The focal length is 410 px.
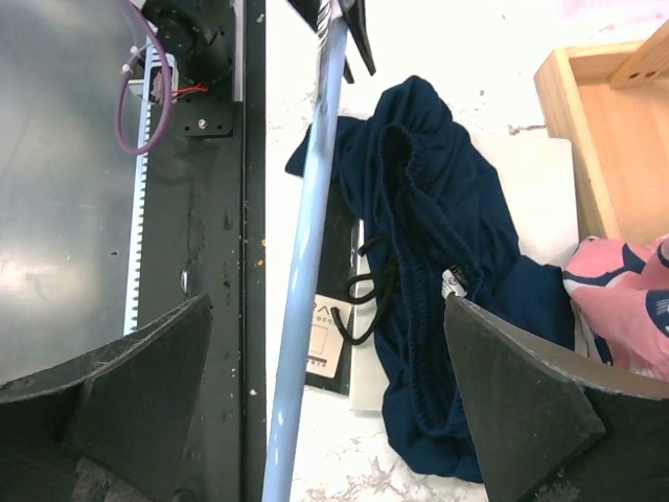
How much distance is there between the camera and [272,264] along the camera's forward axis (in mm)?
468

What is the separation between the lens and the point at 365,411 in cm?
42.8

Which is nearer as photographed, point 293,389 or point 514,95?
point 293,389

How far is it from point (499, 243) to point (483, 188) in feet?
0.204

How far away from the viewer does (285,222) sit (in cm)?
48.1

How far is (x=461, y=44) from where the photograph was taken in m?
0.546

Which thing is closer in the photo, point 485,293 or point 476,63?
point 485,293

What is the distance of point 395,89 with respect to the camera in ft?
1.421

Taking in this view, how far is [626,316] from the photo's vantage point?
0.263m

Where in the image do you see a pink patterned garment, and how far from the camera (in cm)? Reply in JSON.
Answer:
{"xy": [627, 304], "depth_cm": 26.5}

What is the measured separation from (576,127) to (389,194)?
250 millimetres

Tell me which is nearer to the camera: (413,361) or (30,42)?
(413,361)

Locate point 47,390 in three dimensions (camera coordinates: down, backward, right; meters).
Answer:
(0.024, -0.070, -0.050)

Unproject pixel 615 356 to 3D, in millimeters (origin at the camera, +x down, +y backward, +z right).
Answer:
(88, -340, 238)

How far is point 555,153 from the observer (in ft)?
1.500

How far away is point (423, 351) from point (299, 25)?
0.458 m

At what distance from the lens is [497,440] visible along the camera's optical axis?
10.4 centimetres
